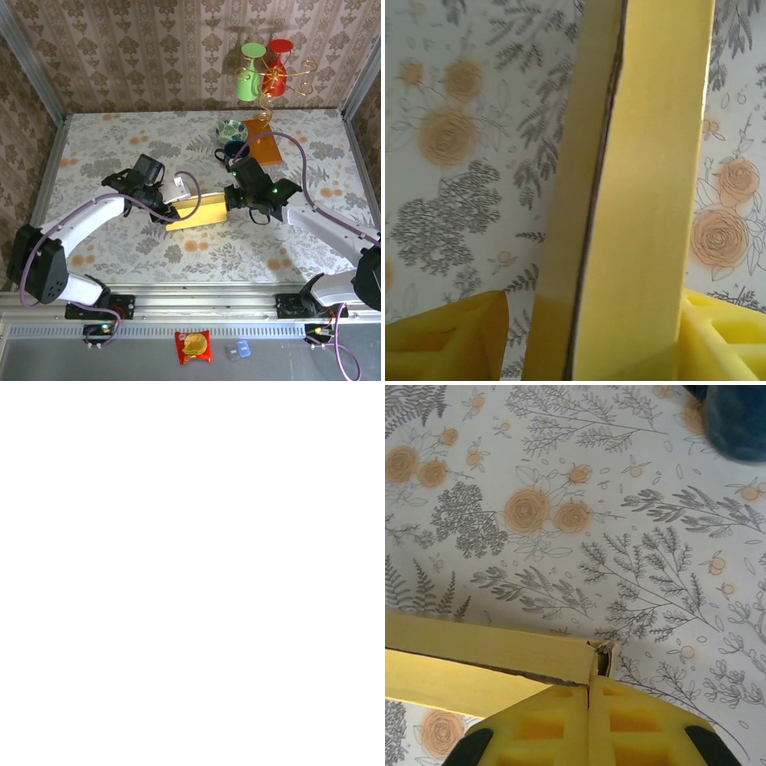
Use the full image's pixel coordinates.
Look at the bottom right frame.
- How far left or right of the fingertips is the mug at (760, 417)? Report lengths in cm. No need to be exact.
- right by 11 centimeters
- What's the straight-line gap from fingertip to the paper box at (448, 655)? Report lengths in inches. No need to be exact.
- about 2 inches
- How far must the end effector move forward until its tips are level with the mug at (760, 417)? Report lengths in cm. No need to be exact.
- about 14 centimeters
